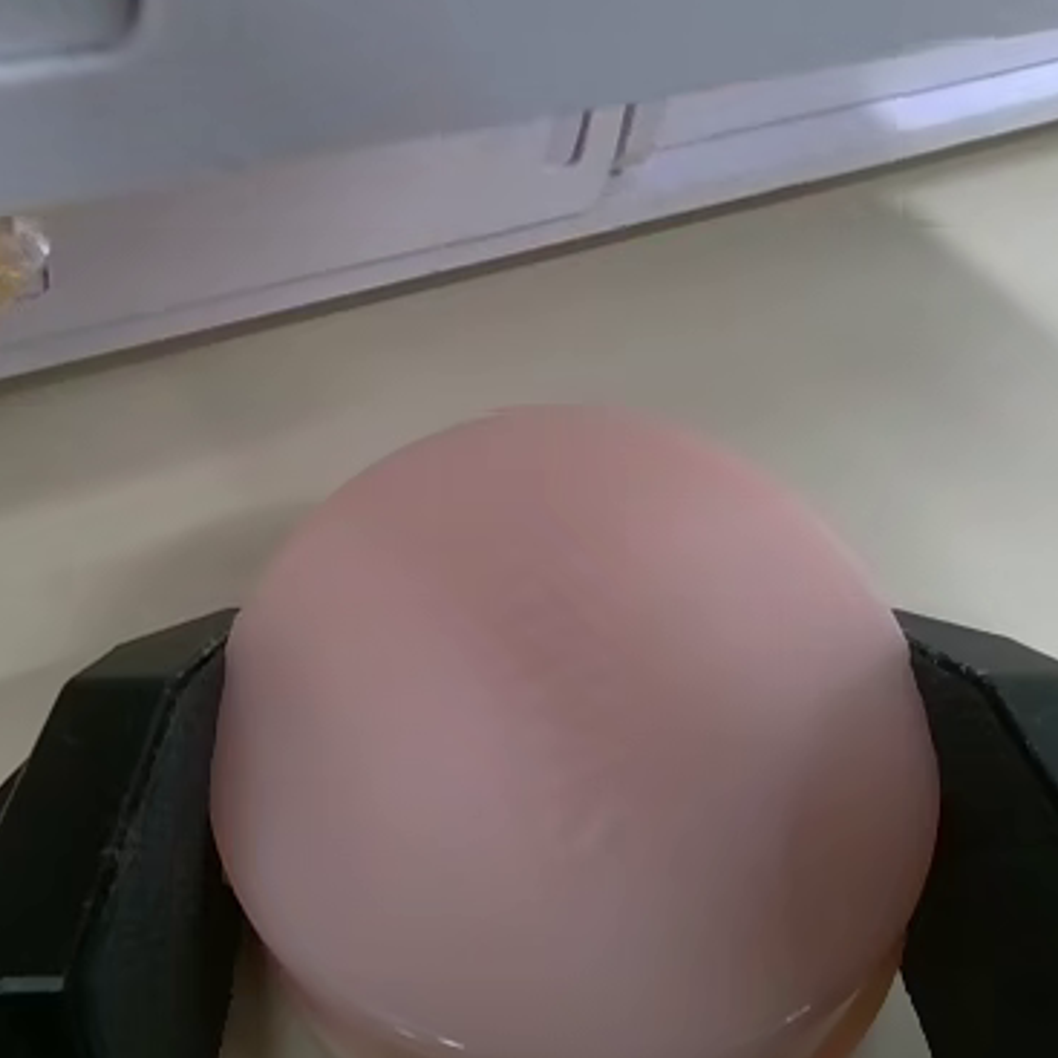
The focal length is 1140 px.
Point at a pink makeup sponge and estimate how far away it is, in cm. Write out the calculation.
Position in the image: (578, 794)
Endpoints: (278, 961), (889, 612)
Span in the image = sqrt((889 - 278)**2 + (961 - 612)**2) = 704 px
Actual span ~ 5.2 cm
Depth = focal length * actual span / span in the image = 1140 * 5.2 / 704 = 8.4 cm
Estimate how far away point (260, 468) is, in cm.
12.1
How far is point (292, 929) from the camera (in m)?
0.076
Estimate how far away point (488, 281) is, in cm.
14.5
